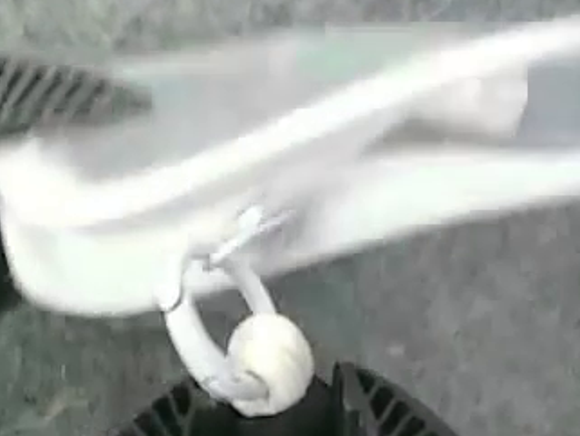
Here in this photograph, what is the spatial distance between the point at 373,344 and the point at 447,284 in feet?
0.13

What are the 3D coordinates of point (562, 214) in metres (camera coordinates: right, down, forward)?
(0.113, -0.002, 0.332)

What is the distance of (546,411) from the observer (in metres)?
0.31

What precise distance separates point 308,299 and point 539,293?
9.4 cm

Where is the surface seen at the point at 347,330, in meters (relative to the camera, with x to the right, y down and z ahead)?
(0.023, 0.044, 0.317)

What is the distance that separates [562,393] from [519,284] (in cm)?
4.6

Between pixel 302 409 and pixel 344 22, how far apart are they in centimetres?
30.0

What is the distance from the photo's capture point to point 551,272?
32.5 cm

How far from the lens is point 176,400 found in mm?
121

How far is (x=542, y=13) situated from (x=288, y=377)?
0.34 m

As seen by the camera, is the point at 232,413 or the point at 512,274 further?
the point at 512,274

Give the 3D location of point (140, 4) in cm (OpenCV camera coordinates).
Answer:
(-7.0, -10.0, 39.4)

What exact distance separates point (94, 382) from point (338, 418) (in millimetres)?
206

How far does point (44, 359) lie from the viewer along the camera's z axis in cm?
31.2

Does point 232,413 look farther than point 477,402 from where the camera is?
No

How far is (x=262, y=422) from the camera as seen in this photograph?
122 millimetres

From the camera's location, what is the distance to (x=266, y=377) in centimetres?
12.4

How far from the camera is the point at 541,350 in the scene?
1.039 feet

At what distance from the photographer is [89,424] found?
306 millimetres

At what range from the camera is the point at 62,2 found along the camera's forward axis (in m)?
0.39
